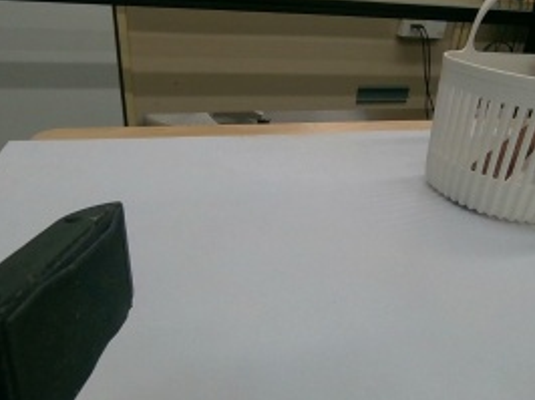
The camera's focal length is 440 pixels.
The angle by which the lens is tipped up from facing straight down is 62 deg.
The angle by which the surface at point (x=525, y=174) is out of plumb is 2 deg.
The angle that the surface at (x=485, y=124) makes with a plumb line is 1 deg.
